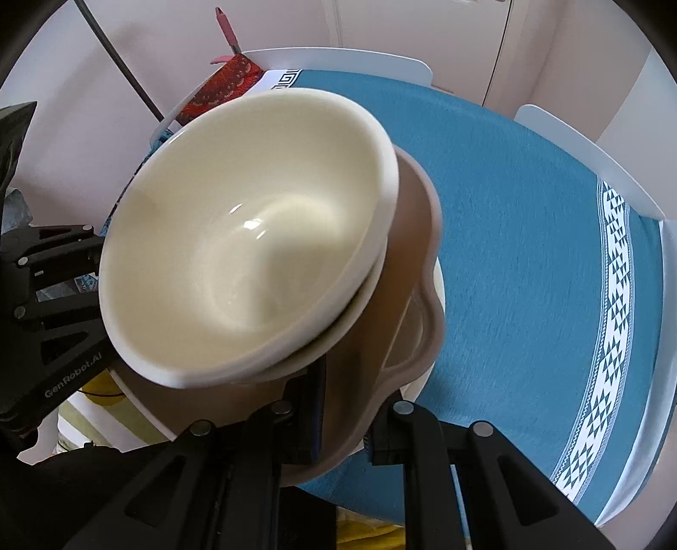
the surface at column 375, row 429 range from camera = 2.7 in
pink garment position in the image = not in this picture
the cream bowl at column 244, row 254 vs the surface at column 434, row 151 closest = the cream bowl at column 244, row 254
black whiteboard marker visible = NO
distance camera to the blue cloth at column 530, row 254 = 6.7 in
